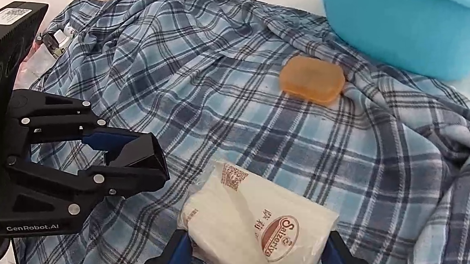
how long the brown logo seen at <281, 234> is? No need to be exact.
2 cm.

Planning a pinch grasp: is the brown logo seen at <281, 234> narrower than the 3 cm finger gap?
Yes.

